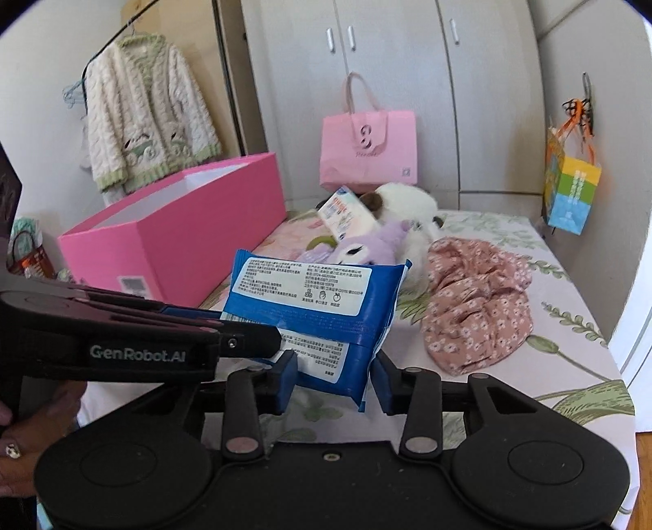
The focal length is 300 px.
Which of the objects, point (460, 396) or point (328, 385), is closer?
point (460, 396)

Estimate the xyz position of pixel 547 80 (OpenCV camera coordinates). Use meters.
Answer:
(0.744, -0.715, 0.649)

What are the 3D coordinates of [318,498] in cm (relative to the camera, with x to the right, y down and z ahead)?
(-0.2, 3.7, 4.4)

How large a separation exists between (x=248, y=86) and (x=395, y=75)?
671 millimetres

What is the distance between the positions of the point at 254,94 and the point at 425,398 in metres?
1.344

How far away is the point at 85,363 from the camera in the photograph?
0.197ft

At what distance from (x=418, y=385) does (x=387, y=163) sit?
0.884m

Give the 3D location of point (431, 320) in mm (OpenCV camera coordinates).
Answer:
(68, 21, 197)

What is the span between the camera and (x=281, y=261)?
0.567ft

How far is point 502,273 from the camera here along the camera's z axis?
0.659ft

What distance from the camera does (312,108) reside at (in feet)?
3.062

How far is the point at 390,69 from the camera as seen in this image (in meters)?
0.797

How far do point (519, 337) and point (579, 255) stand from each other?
2.383 ft

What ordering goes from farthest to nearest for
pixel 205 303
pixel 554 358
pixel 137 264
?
pixel 205 303, pixel 137 264, pixel 554 358

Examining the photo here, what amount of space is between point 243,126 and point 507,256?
125.2 centimetres

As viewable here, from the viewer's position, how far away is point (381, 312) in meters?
0.143

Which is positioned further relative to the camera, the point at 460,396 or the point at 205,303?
the point at 205,303

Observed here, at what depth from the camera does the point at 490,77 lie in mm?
719

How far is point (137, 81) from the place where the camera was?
0.740 m

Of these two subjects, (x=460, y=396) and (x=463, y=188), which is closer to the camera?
(x=460, y=396)

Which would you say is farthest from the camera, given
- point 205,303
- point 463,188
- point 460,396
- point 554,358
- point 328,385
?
point 463,188

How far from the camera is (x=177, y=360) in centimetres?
8.4

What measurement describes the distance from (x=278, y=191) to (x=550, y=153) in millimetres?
739
